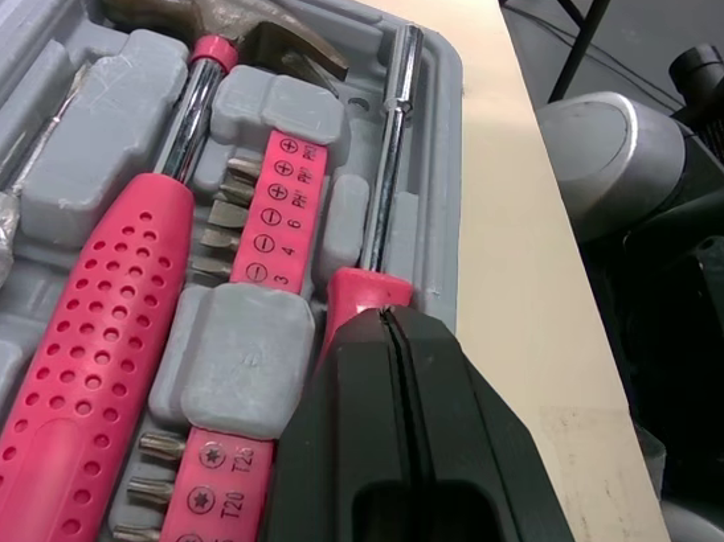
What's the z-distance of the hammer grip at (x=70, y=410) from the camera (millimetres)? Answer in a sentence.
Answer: Seen from the camera, the hammer grip at (x=70, y=410) lies at a depth of 86 mm.
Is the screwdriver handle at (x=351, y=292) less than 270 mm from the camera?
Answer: Yes.
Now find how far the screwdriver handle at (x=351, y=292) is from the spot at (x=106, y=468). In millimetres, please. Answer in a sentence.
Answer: The distance of the spot at (x=106, y=468) from the screwdriver handle at (x=351, y=292) is about 56 mm.
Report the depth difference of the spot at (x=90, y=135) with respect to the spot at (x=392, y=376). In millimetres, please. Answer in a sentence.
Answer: From the camera, the spot at (x=90, y=135) is more distant than the spot at (x=392, y=376) by 44 mm.
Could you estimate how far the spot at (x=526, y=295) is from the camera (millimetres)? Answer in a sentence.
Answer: In this image, the depth of the spot at (x=526, y=295) is roughly 149 mm.
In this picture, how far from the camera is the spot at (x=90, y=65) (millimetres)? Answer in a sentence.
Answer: The range from the camera to the spot at (x=90, y=65) is 131 mm.
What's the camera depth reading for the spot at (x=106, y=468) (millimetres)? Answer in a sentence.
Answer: Relative to the camera, the spot at (x=106, y=468) sits at a depth of 85 mm.
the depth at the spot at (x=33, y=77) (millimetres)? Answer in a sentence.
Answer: In camera coordinates, the spot at (x=33, y=77) has a depth of 120 mm.
